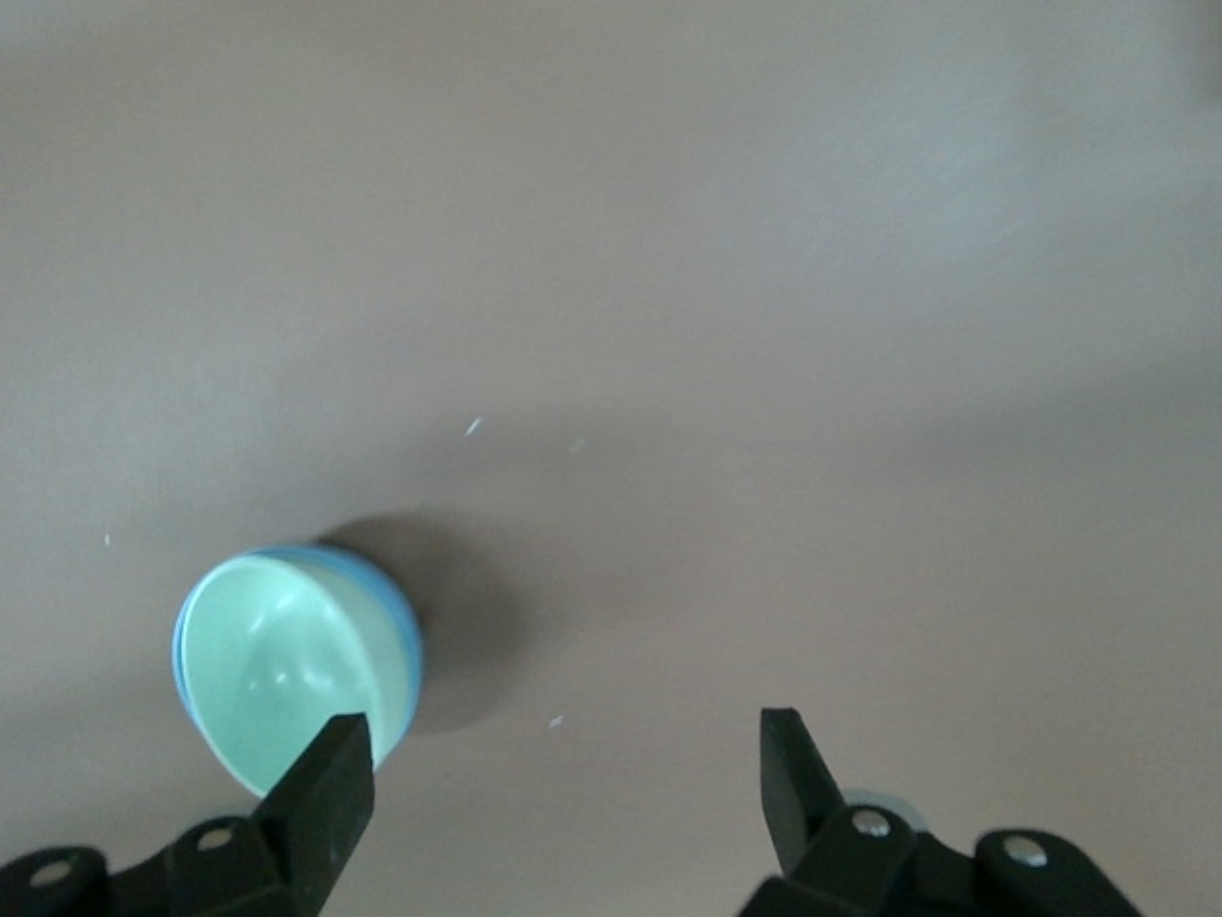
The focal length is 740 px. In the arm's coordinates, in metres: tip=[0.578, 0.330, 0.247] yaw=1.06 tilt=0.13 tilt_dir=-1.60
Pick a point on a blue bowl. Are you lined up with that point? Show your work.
Blue bowl: pixel (394, 614)
Where the gripper would land: (643, 490)
Error right in the image ≈ -0.124 m
Error up in the image ≈ -0.055 m
Image right, in the arm's axes = (cos(yaw), sin(yaw)) = (cos(1.06), sin(1.06)) = (0.489, 0.872)
Image up, in the arm's axes = (-sin(yaw), cos(yaw)) = (-0.872, 0.489)
Move = error right * image right + error up * image up = -0.124 * (0.489, 0.872) + (-0.055) * (-0.872, 0.489) = (-0.013, -0.135) m
Target = tip + move = (0.578, 0.330) + (-0.013, -0.135) = (0.565, 0.195) m
Distance to move = sqrt((-0.013)^2 + (-0.135)^2) = 0.136 m
Lined up (within 0.02 m)? 0.136 >= 0.02, so no
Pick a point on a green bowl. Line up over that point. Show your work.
Green bowl: pixel (287, 663)
Where the gripper would land: (643, 490)
Error right in the image ≈ -0.195 m
Error up in the image ≈ -0.092 m
Image right, in the arm's axes = (cos(yaw), sin(yaw)) = (cos(1.06), sin(1.06)) = (0.489, 0.872)
Image up, in the arm's axes = (-sin(yaw), cos(yaw)) = (-0.872, 0.489)
Move = error right * image right + error up * image up = -0.195 * (0.489, 0.872) + (-0.092) * (-0.872, 0.489) = (-0.015, -0.215) m
Target = tip + move = (0.578, 0.330) + (-0.015, -0.215) = (0.563, 0.115) m
Distance to move = sqrt((-0.015)^2 + (-0.215)^2) = 0.216 m
Already lined up (within 0.02 m)? 0.216 >= 0.02, so no
